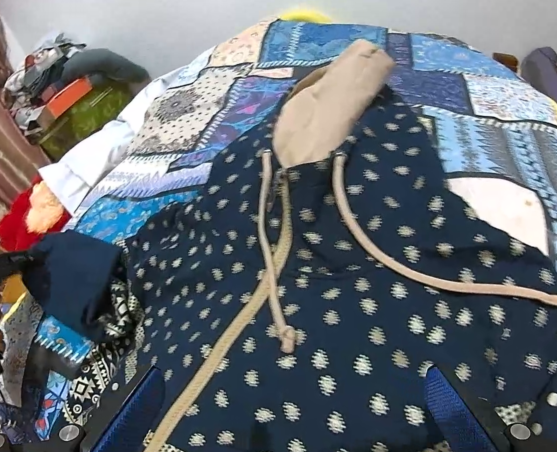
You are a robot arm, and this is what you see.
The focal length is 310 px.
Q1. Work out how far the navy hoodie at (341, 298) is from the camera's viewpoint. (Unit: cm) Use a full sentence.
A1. The navy hoodie at (341, 298) has a depth from the camera of 21.0 centimeters.

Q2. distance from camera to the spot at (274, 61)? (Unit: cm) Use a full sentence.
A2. In camera coordinates, the spot at (274, 61) has a depth of 58.5 centimeters.

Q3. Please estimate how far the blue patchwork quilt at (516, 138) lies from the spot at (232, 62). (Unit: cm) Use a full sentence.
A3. The actual distance between the blue patchwork quilt at (516, 138) and the spot at (232, 62) is close to 57.0 centimeters.

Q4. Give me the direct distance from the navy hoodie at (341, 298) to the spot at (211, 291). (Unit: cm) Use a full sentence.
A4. The estimated distance from the spot at (211, 291) to the navy hoodie at (341, 298) is 12.8 centimeters.

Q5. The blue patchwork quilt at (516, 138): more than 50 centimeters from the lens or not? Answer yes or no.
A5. No

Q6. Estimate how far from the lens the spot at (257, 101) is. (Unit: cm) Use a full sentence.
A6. From the viewpoint of this photo, the spot at (257, 101) is 54.4 centimeters away.

